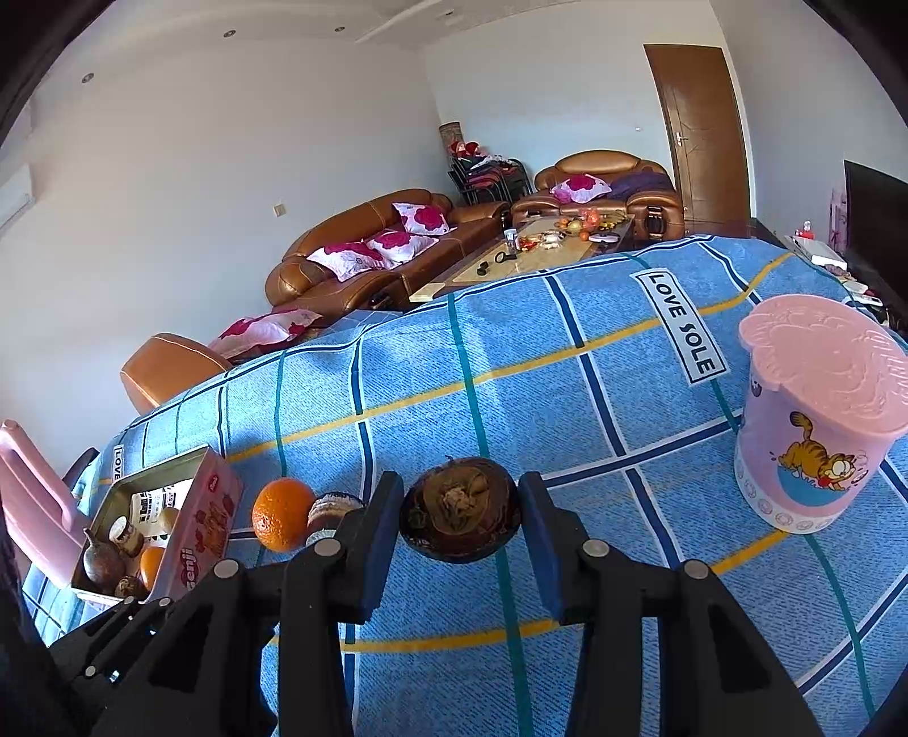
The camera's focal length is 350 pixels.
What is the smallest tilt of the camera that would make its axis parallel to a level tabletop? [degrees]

34

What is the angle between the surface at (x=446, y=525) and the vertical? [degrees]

64

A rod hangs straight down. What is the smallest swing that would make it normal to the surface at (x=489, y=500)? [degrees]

23

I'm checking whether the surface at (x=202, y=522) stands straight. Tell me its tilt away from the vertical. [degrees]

3

